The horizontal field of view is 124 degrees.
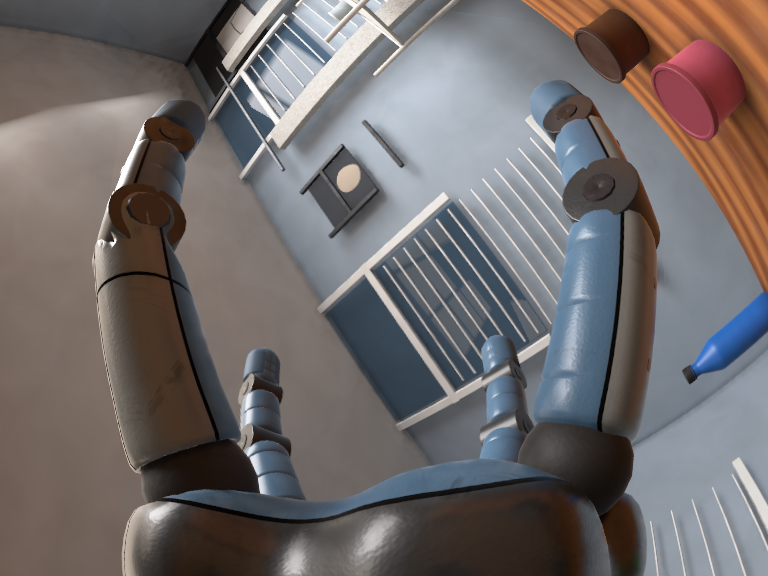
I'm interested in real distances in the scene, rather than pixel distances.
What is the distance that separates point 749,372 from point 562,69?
6.442 feet

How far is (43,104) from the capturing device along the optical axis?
4.502 feet

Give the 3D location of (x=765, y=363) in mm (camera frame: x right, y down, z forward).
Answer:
(2023, 400, 1071)

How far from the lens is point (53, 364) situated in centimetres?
93.6

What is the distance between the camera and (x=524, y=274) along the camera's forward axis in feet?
5.919

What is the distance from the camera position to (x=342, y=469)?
170.4 cm

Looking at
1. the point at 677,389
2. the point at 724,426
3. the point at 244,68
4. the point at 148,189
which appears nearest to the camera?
the point at 148,189

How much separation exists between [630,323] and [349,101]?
2.488 meters

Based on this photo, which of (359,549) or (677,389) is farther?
(677,389)

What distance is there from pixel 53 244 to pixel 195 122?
1853mm

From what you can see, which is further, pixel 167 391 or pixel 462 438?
pixel 462 438

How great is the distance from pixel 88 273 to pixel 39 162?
844 millimetres

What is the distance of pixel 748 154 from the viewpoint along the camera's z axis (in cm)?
27.1

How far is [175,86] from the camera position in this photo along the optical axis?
2701 mm

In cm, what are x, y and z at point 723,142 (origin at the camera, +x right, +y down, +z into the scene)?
(49.0, -21.0, 31.5)

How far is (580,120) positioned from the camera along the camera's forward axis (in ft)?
0.238

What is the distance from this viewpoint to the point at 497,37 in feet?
5.435

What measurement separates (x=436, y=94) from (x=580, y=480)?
2.214m

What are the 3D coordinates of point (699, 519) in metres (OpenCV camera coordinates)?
(1.140, 0.837, 0.722)

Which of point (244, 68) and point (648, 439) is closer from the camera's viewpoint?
point (648, 439)

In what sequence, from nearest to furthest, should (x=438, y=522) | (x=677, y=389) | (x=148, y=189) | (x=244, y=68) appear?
(x=438, y=522) → (x=148, y=189) → (x=677, y=389) → (x=244, y=68)

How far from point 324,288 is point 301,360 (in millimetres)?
612

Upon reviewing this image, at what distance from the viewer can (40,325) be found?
958 millimetres
